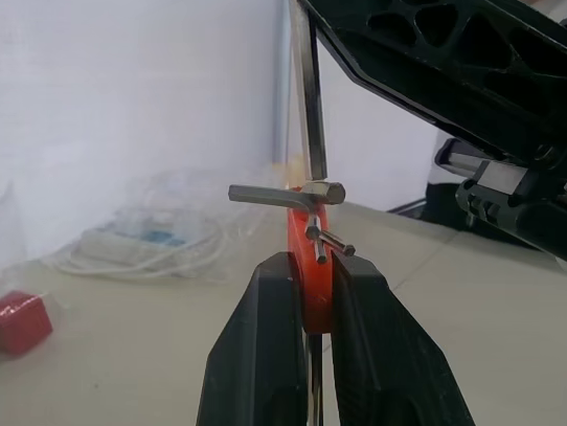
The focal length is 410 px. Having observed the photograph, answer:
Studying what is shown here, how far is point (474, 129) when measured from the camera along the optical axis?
83mm

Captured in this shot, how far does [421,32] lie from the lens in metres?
0.077

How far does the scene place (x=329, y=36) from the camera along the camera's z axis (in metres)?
0.083

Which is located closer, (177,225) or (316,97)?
(316,97)

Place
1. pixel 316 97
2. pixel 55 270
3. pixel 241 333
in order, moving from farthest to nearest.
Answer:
pixel 55 270
pixel 316 97
pixel 241 333

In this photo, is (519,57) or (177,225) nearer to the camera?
(519,57)

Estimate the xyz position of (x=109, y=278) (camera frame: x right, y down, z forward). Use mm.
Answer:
(-214, 82, 500)

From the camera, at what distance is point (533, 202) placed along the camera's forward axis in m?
0.087

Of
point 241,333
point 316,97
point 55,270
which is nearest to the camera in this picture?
point 241,333

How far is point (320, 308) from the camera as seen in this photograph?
0.271 feet

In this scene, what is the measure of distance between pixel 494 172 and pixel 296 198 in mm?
45

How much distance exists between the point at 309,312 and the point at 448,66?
0.177ft

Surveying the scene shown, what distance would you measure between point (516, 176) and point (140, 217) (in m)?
0.550

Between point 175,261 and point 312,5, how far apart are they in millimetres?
459

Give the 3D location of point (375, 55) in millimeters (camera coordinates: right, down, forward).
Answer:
(17, -29, 79)

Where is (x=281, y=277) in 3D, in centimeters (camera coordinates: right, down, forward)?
(0.0, 1.2, 7.6)

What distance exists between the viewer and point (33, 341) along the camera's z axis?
374 mm

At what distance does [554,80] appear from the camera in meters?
0.078

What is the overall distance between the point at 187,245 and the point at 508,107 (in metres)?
0.475

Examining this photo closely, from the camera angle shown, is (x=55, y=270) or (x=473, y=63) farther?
(x=55, y=270)

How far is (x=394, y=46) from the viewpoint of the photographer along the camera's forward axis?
77 mm

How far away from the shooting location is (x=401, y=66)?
3.11 inches

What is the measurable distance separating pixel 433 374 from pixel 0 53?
2.325ft
